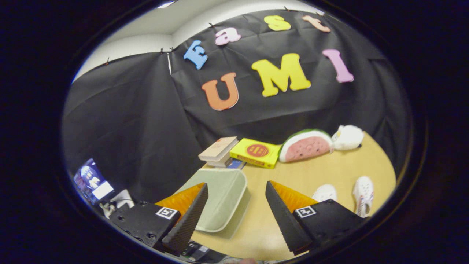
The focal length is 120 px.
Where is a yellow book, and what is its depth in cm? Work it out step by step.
Pixel: (253, 151)
Edge pixels: (232, 148), (277, 157)
Size in pixels = sqrt((277 - 232)^2 + (157 - 148)^2) = 46 px
Actual size ≈ 24.1 cm
Distance from the camera = focal length * actual size / size in pixels = 120 * 24.1 / 46 = 62.9 cm
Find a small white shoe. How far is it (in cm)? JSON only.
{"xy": [324, 193], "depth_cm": 25.8}
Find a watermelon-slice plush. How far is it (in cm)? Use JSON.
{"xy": [308, 143], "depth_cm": 48.8}
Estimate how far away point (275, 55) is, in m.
0.612
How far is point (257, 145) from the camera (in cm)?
63.4
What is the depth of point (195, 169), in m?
1.040
